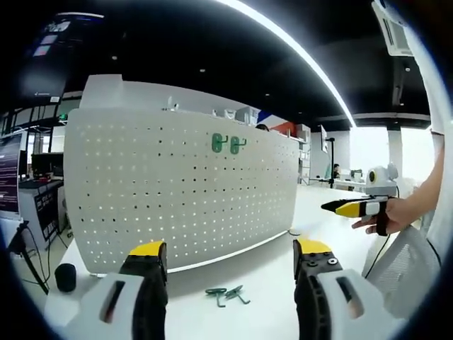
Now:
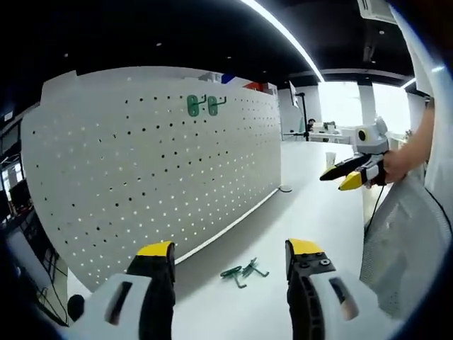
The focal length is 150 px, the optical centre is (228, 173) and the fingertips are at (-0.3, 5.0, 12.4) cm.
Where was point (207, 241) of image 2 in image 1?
[204, 262]
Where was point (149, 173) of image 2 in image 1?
[168, 191]
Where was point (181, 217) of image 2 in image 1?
[187, 234]
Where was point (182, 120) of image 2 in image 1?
[206, 153]
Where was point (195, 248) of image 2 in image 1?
[191, 264]
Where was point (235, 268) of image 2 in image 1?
[220, 289]
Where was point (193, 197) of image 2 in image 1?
[202, 220]
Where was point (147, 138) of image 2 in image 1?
[173, 162]
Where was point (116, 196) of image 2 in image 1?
[136, 201]
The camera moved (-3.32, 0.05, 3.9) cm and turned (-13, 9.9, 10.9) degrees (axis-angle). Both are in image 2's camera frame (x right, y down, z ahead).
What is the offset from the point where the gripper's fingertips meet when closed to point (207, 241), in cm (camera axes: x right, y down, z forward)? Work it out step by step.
Match in image 1: (204, 262)
Lens distortion: too large to triangulate
Estimated depth ≈ 34.1 cm
Right of the camera ≈ -5.2 cm
Down from the camera ≈ 16.8 cm
From the fingertips = (right, down, depth) − fingertips = (-5.2, 16.8, 34.1) − (-0.3, 5.0, 12.4) = (-4.9, 11.8, 21.7) cm
Between the fingers? no
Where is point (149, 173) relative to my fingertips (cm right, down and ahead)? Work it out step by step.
Match in image 1: (168, 191)
Lens distortion: too large to triangulate
Estimated depth ≈ 22.6 cm
Right of the camera ≈ -13.2 cm
Down from the camera ≈ 0.1 cm
From the fingertips = (right, down, depth) − fingertips = (-13.2, 0.1, 22.6) − (-0.3, 5.0, 12.4) = (-12.9, -4.9, 10.2) cm
Between the fingers? no
